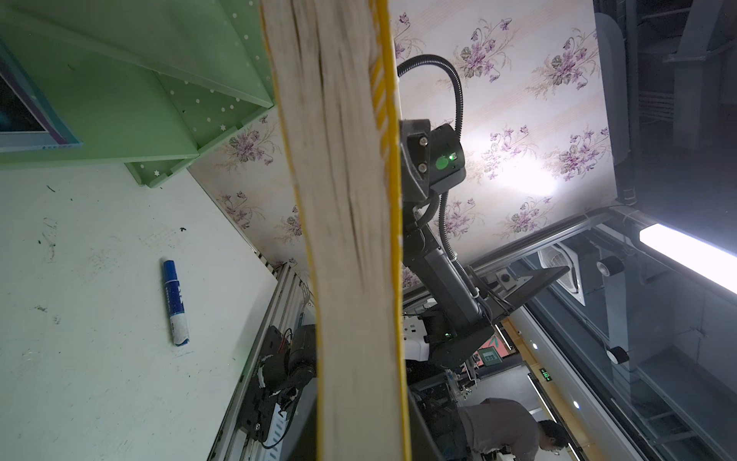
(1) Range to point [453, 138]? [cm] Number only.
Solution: 30.3
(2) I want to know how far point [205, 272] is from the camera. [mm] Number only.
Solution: 503
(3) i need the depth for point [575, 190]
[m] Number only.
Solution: 0.729
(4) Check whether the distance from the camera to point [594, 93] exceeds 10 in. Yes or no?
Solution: Yes
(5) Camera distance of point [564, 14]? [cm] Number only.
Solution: 56.4
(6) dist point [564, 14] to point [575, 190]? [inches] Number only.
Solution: 16.0
